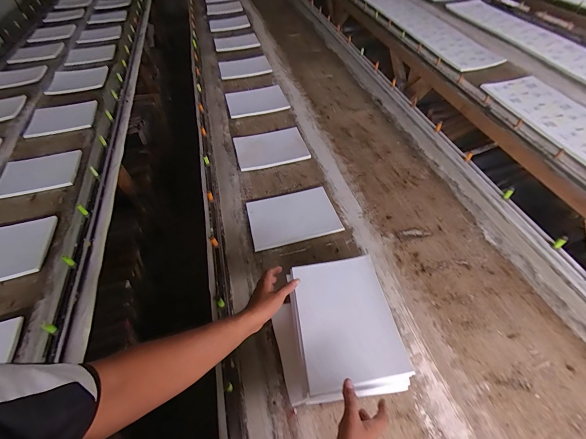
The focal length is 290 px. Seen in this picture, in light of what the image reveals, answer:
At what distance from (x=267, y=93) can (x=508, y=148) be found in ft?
3.556

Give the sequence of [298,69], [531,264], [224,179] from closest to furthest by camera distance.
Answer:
[531,264], [224,179], [298,69]

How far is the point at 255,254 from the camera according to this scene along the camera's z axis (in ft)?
2.746

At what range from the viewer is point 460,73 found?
142.4 centimetres

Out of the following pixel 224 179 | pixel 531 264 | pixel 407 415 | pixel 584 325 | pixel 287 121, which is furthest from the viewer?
pixel 287 121

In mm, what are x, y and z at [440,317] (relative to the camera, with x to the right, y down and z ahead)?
(355, 237, 705)

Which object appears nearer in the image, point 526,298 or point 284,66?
point 526,298

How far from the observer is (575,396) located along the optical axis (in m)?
0.585

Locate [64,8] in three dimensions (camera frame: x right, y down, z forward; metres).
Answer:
(-1.420, -1.314, 1.817)

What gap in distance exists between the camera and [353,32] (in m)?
2.441

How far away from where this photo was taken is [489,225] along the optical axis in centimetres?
86.2

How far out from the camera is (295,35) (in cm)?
175.1

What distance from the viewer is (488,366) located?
2.069ft

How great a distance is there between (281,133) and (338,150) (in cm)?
25.0

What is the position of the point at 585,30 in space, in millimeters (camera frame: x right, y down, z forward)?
(1560, -1009, 1556)

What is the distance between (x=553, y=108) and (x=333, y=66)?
3.155 feet

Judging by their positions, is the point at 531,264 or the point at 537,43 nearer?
the point at 531,264

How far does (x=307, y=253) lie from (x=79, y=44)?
1.762 m

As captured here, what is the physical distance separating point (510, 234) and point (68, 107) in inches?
66.89

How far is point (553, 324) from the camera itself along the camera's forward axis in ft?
2.211

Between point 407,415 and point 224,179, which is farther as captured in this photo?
point 224,179

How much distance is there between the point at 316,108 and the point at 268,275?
90.3 centimetres

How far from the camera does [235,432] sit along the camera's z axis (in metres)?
0.551
